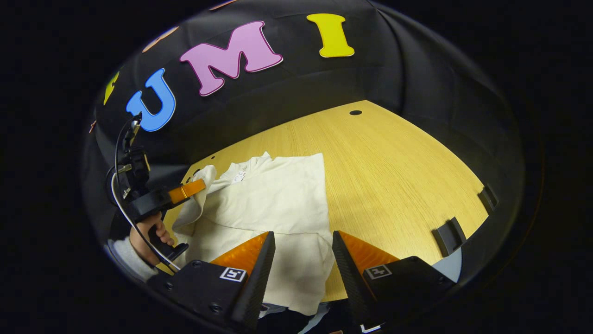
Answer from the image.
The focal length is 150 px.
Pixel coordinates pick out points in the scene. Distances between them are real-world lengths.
Please estimate how far the spot at pixel (x=407, y=242) lies from the spot at pixel (x=236, y=160).
About 648 millimeters
farther from camera: the spot at pixel (x=353, y=173) or the spot at pixel (x=236, y=160)?
The spot at pixel (x=236, y=160)
Depth estimate for the spot at pixel (x=344, y=78), please.
About 535 millimeters
How long would a straight line from the spot at pixel (x=353, y=173) to the spot at pixel (x=420, y=141) be?
About 256 millimeters
